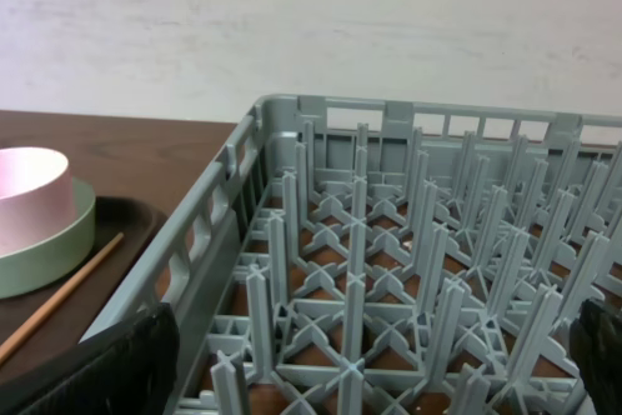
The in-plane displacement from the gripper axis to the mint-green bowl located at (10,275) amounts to 24.9 centimetres to the left and 9.9 centimetres down.
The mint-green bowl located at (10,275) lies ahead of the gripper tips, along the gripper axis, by 15.4 centimetres.
